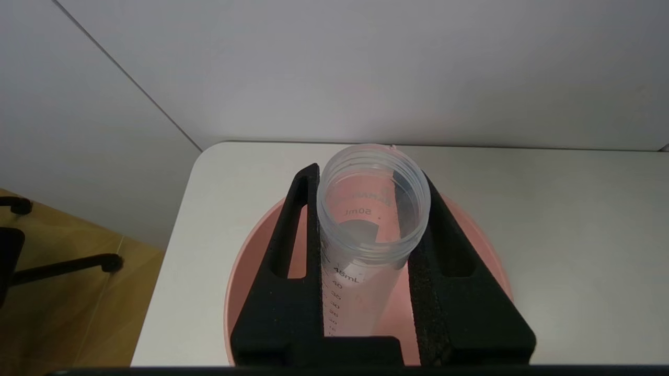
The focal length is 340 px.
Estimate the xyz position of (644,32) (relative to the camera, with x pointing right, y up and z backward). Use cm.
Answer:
(15.9, 7.8, -17.1)

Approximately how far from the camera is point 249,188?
0.302m

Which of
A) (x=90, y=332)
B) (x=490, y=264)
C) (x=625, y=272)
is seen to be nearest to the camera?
(x=490, y=264)

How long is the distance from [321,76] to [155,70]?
0.121 m

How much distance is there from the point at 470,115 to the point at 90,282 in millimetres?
1311

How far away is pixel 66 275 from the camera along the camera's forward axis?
1142 millimetres

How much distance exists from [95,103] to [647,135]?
437 mm

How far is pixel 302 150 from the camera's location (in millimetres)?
309

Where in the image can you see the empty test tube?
(372, 220)

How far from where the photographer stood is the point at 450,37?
7.37 inches

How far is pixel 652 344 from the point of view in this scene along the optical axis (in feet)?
0.693

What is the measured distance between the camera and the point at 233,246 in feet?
0.929

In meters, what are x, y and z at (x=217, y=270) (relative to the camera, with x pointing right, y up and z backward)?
(-0.094, -0.070, -0.278)

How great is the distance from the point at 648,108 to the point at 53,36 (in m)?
0.392

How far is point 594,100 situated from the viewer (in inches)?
8.58

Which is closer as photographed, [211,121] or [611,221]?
[611,221]

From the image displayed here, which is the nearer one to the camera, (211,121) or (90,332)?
(211,121)

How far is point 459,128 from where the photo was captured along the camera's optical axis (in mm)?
264
